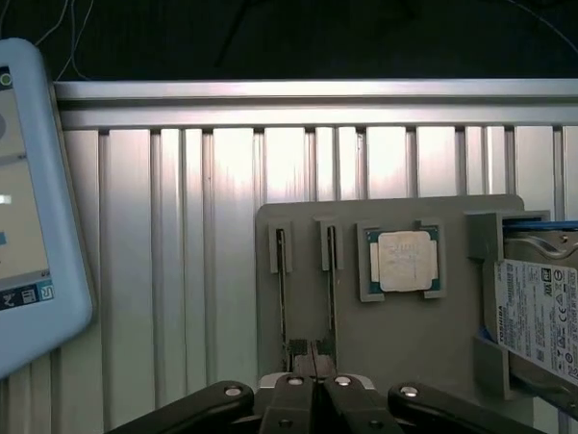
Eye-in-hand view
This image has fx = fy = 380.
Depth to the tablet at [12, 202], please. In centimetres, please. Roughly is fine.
26 cm.
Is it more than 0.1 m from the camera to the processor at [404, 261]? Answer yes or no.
Yes.
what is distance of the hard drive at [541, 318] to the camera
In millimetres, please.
220 mm.
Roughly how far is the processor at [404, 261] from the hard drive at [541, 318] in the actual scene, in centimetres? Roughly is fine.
9 cm.
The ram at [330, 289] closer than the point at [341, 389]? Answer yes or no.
No.
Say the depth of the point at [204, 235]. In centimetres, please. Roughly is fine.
30 cm.
